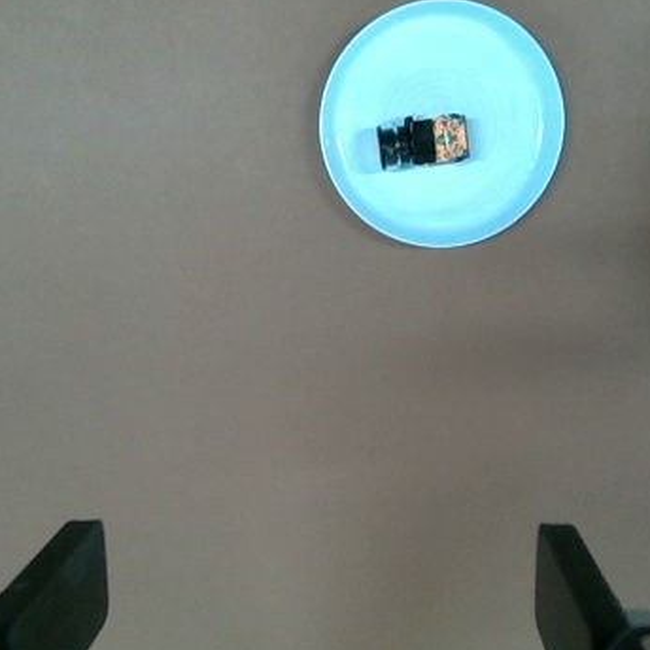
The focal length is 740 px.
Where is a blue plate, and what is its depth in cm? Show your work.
Position in the image: (433, 57)
Edge pixels: (320, 122), (564, 122)
Size in pixels = 564 - 320 = 244 px
Actual size: about 18.7 cm
Distance from the camera = focal length * actual size / size in pixels = 740 * 18.7 / 244 = 56.7 cm
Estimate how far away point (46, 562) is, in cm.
13.0
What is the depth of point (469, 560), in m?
0.640
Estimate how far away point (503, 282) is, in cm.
59.7
